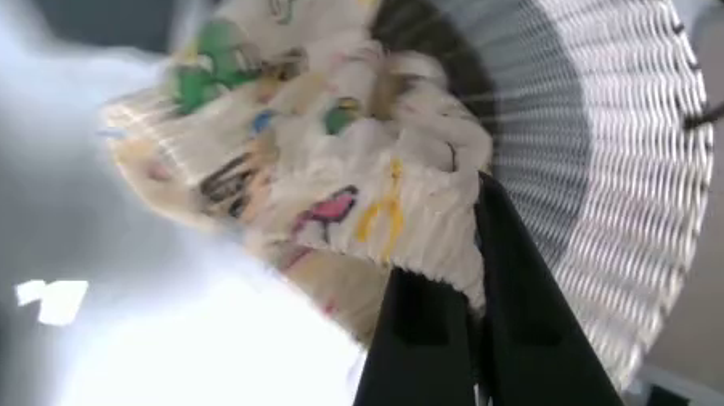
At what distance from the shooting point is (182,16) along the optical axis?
688mm

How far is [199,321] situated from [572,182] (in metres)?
0.54

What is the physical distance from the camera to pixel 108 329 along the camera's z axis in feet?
2.35

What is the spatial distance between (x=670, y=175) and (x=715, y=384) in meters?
0.72

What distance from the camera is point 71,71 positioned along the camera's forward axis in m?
0.65

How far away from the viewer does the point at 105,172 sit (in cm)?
68.0

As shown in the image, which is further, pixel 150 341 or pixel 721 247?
pixel 721 247

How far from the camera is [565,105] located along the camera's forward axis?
0.58 m

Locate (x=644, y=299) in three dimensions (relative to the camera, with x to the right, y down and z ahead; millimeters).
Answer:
(286, 97, 500)

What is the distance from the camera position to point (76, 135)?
0.66 metres

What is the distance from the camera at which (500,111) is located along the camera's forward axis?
0.68 metres

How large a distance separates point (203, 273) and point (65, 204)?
188 millimetres

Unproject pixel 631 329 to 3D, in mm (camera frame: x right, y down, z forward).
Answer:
(272, 128, 500)

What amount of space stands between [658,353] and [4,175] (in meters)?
1.17

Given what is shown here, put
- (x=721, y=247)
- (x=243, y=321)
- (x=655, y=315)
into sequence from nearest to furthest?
(x=655, y=315) < (x=243, y=321) < (x=721, y=247)

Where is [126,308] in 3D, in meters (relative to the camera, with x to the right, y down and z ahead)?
(-0.307, 0.139, 0.715)

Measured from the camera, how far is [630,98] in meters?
0.50

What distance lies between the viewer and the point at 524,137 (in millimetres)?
663

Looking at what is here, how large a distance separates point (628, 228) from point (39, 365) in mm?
731

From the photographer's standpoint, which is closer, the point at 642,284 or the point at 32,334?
the point at 642,284

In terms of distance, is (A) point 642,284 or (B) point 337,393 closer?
(A) point 642,284

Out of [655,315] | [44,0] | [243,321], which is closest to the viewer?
[655,315]

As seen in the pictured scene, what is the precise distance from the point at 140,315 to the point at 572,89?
61.8cm
